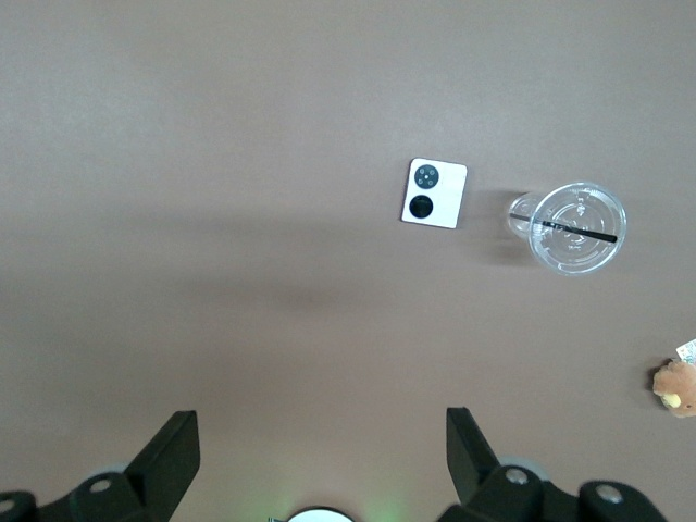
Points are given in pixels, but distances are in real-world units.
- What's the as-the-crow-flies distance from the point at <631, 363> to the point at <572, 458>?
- about 17.2 cm
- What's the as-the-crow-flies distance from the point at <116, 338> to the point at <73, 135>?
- about 30.5 cm
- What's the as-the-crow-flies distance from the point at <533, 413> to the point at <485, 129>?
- about 42.0 cm
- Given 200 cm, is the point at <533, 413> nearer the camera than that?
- yes
